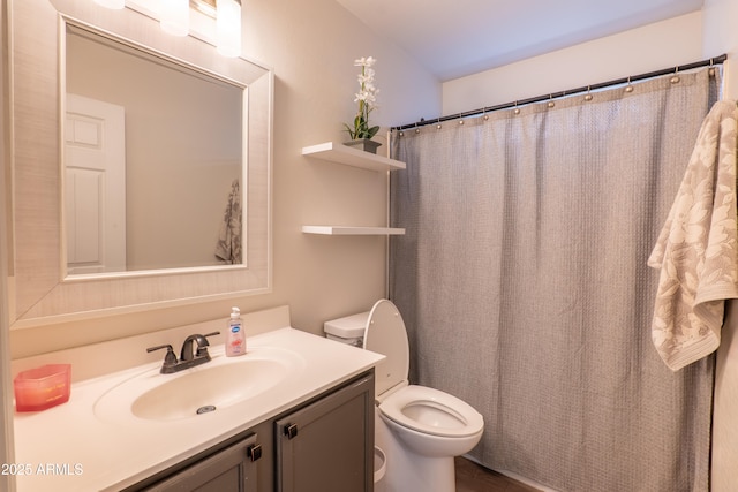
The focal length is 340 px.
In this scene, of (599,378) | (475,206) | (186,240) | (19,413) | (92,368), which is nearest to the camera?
(19,413)

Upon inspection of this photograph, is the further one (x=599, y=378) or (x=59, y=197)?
(x=599, y=378)

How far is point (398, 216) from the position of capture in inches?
85.7

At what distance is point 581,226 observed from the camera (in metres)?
1.60

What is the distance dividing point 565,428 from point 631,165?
49.3 inches

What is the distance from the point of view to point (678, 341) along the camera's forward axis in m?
1.25

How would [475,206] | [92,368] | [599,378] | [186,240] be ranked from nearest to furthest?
[92,368] < [186,240] < [599,378] < [475,206]

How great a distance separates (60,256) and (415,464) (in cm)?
154

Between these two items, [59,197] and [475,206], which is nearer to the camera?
[59,197]

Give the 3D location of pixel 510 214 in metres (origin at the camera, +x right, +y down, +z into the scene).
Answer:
(0.74, -0.16, 1.81)

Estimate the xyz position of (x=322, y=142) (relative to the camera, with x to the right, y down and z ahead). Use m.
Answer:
(-0.23, -0.51, 1.69)

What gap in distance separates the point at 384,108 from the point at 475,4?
0.68 meters

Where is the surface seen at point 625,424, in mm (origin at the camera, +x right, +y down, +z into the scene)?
(1132, 788, 1521)

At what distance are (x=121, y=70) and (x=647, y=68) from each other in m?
2.47

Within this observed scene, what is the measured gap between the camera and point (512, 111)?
70.2 inches

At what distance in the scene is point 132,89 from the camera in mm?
1081

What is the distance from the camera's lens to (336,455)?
106 cm

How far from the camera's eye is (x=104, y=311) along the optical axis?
3.31 feet

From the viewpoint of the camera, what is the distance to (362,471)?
1.16 meters

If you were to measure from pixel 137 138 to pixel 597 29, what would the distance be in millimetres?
2338

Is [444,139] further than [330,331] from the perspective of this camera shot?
Yes

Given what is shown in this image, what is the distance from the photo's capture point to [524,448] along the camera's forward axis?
1.78 metres

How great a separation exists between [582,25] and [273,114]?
1756 mm
